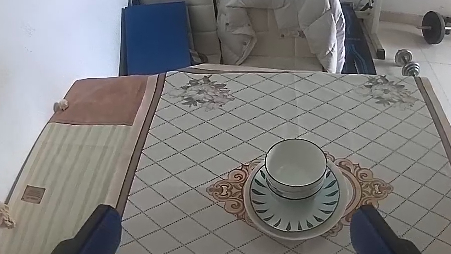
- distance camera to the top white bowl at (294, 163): 564 millimetres
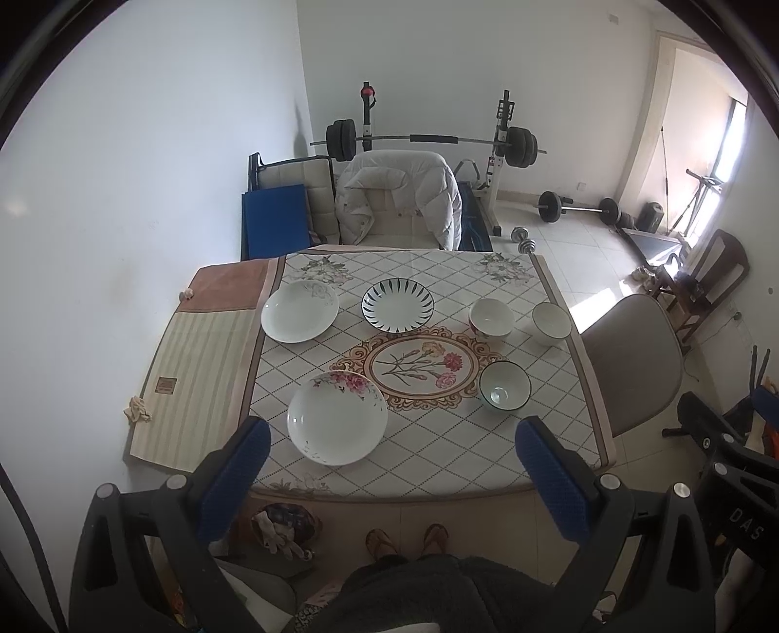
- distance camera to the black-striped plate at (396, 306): 783 millimetres
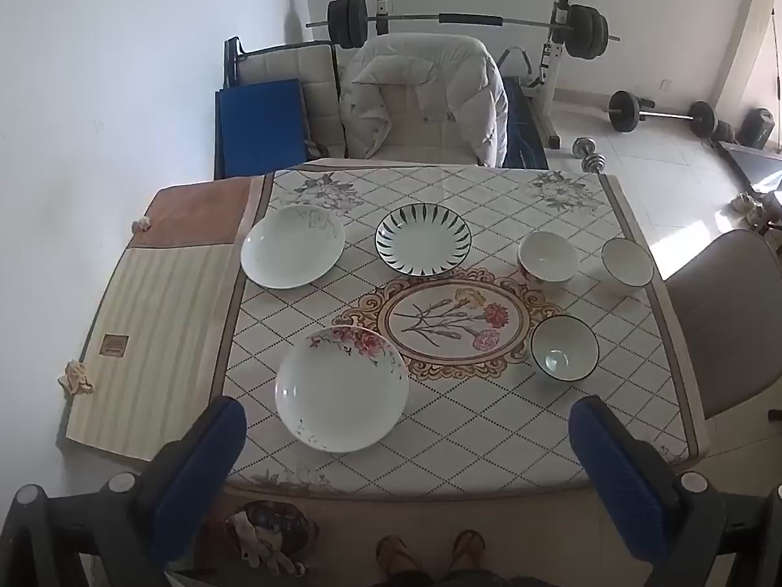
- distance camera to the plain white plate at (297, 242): 784 millimetres
